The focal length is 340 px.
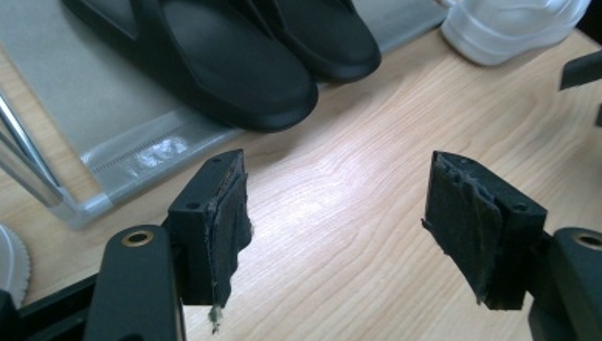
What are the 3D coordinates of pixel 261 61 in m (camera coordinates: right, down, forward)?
(-0.030, -0.084, 0.260)

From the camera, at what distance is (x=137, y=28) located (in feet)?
0.81

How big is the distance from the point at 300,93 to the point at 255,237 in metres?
0.11

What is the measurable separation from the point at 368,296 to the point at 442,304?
5.5 cm

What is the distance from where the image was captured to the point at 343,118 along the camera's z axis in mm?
298

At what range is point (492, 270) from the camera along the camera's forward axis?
7.5cm

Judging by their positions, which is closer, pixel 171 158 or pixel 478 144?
pixel 171 158

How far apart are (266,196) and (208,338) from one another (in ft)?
0.32

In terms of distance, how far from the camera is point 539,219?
0.07 m

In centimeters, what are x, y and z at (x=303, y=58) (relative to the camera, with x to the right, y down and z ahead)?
(0.2, -9.3, 27.7)

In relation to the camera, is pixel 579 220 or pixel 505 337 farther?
pixel 579 220

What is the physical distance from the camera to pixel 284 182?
9.98 inches

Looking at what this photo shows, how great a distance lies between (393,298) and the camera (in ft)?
0.74

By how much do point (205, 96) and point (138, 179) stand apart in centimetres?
7.2

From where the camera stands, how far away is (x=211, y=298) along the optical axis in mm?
77

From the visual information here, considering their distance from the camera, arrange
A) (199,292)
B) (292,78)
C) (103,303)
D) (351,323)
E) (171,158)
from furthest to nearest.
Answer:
(292,78) → (171,158) → (351,323) → (199,292) → (103,303)

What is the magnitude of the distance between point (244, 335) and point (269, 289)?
30mm

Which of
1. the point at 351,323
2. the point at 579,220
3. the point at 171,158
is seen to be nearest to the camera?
the point at 351,323

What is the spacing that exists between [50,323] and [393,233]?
0.22 meters

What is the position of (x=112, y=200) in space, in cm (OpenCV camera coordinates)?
(-11.8, 1.9, 21.2)

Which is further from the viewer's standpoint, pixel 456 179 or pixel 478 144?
pixel 478 144

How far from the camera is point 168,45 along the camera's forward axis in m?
0.24

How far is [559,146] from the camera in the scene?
34.2 centimetres
